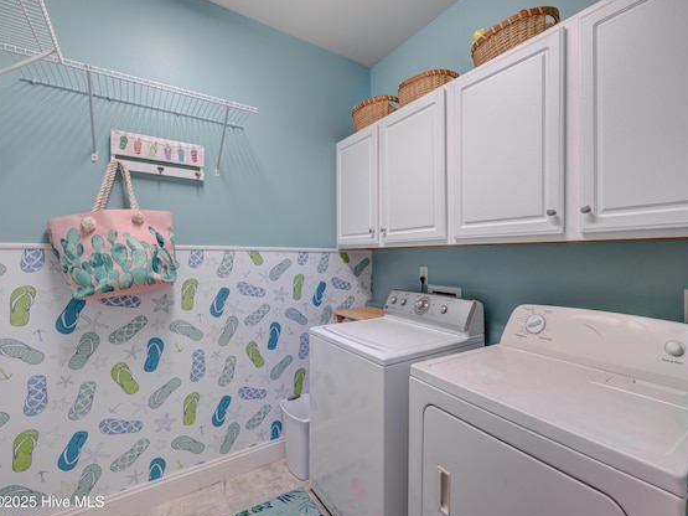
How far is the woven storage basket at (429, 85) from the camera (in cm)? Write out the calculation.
Edge pixels: (398, 103), (456, 72)
Actual span ≈ 32.9 cm
Span in pixels = √((456 - 398)² + (103 - 72)²) = 66 px
Focal length ≈ 340 px
Depth = focal length · actual span / span in pixels = 340 · 32.9 / 66 = 169.5 cm
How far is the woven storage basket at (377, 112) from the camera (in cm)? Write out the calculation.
Edge pixels: (352, 122), (397, 97)
Actual span ≈ 30.7 cm
Span in pixels = √((397 - 352)² + (122 - 97)²) = 51 px
Depth = focal length · actual span / span in pixels = 340 · 30.7 / 51 = 204.7 cm
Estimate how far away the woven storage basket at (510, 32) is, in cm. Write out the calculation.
Edge pixels: (470, 53), (557, 8)
Actual span ≈ 37.8 cm
Span in pixels = √((557 - 470)² + (53 - 8)²) = 98 px
Depth = focal length · actual span / span in pixels = 340 · 37.8 / 98 = 131.1 cm
